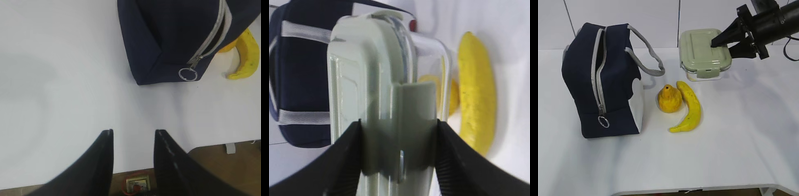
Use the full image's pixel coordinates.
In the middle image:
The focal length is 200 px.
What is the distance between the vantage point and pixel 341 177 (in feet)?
0.241

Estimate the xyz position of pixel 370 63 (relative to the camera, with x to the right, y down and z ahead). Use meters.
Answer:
(-0.014, -0.017, 0.097)

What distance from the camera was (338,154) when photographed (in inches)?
3.24

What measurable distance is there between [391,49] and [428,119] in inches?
1.51

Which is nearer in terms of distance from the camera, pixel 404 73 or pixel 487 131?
pixel 404 73

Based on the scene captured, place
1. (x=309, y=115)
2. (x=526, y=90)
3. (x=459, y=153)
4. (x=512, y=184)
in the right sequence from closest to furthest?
(x=512, y=184) < (x=459, y=153) < (x=526, y=90) < (x=309, y=115)

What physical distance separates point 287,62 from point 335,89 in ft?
0.536

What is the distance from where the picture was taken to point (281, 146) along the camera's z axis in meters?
1.054

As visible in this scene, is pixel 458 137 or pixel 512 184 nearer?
pixel 512 184

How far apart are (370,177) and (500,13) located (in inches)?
9.94

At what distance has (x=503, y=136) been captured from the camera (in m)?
0.256

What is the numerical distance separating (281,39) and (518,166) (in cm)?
32.8

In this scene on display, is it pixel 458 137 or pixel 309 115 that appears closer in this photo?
pixel 458 137

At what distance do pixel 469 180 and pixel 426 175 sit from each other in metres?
0.045

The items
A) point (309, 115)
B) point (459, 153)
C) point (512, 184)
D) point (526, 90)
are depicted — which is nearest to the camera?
point (512, 184)

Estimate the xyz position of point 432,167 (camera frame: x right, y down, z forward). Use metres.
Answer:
(0.018, 0.038, 0.112)

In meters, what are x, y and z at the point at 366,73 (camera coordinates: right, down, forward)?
(-0.016, -0.012, 0.099)

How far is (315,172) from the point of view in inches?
2.78

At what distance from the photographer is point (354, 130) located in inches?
4.02

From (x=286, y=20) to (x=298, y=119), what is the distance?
13.3 cm

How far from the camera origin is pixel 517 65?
24.0 centimetres

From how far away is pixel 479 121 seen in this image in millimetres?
244

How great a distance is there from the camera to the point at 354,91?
119 millimetres
